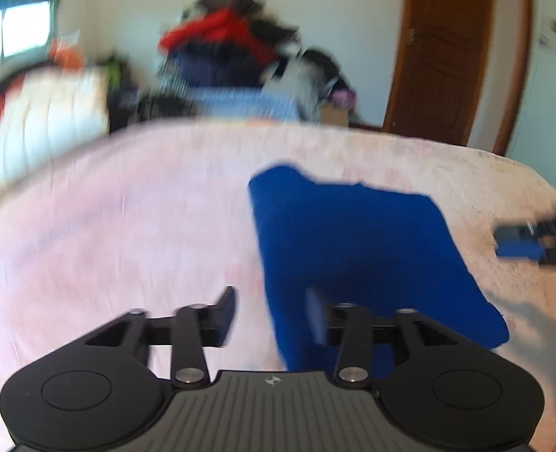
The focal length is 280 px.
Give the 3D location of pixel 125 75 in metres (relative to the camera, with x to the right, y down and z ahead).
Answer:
(-1.296, -1.290, 1.873)

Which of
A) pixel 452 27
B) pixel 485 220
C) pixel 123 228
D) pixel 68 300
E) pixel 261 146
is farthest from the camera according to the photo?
pixel 452 27

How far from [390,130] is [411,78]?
50.7 cm

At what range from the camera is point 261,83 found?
153.9 cm

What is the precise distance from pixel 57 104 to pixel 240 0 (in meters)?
1.458

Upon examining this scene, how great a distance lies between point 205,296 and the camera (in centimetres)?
23.3

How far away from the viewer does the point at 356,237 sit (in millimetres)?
269

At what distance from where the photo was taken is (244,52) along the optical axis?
1343 mm

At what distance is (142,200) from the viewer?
32.7 centimetres

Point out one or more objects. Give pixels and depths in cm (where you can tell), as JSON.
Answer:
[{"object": "white quilt", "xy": [41, 116]}, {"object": "pink bed sheet", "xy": [108, 239], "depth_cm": 26.8}, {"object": "folded blue garment", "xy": [358, 253]}, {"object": "brown wooden door", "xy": [447, 52], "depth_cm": 169.2}]

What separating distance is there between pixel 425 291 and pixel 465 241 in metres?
0.139

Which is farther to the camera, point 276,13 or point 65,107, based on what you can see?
point 276,13

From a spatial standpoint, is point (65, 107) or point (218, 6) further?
point (218, 6)

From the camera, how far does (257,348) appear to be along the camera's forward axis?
201 mm

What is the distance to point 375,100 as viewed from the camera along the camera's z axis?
6.855 feet

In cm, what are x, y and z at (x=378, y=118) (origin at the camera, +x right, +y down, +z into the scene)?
(86.5, -92.2, 218.4)

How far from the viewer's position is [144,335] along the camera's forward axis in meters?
0.081

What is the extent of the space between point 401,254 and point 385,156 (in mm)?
279
